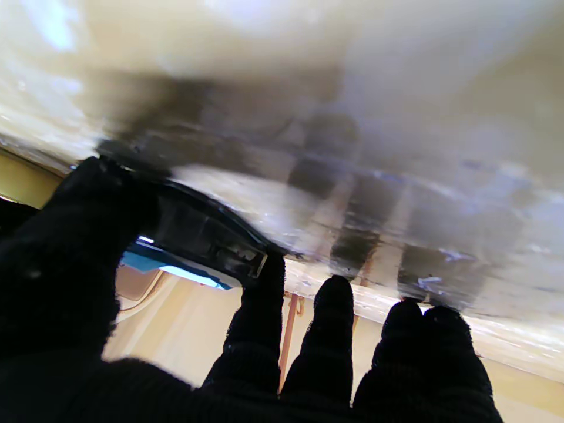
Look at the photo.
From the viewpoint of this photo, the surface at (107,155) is 101mm away.
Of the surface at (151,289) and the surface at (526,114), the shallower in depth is the surface at (526,114).
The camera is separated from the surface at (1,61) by 65mm.
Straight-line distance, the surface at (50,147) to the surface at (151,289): 526mm.
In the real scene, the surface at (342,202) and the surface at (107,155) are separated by 75mm, point to point.
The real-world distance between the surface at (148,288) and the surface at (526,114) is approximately 644mm.
